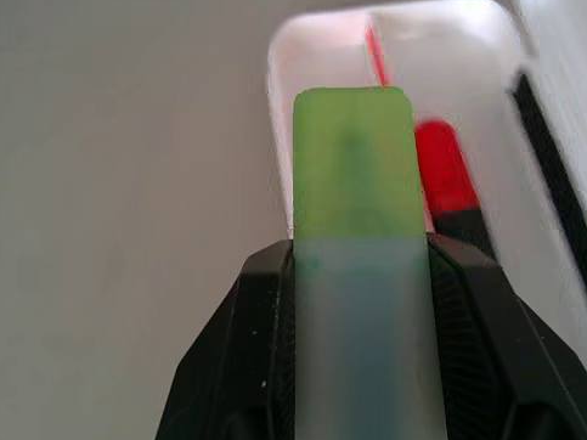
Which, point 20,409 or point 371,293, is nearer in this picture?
point 371,293

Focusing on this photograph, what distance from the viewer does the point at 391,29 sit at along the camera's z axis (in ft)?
0.57

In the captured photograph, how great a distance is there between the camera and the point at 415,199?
0.09 m

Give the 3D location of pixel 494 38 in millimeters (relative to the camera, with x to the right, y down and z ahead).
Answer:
(75, -68, 171)

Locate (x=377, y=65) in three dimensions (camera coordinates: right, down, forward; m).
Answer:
(0.031, -0.057, 0.172)

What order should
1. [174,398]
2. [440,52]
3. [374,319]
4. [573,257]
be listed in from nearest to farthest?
[174,398] → [374,319] → [573,257] → [440,52]

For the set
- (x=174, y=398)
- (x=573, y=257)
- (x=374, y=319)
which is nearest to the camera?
(x=174, y=398)

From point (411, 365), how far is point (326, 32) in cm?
13.1

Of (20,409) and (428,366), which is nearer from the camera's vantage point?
(428,366)

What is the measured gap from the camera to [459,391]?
2.73 inches

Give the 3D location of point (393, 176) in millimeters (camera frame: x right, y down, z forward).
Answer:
(20, -9, 93)

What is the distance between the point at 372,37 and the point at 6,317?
15.8 cm

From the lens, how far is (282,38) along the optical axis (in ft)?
0.54

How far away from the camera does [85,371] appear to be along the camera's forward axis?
15.4cm

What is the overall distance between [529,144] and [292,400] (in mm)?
128

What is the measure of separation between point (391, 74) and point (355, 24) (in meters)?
0.02

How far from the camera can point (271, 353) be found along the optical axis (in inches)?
2.49

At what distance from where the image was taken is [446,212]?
0.14m

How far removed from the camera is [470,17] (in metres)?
0.17

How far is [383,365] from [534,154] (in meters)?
0.11

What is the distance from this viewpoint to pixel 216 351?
65mm

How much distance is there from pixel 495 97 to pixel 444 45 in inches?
1.10

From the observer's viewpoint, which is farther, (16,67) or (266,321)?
(16,67)
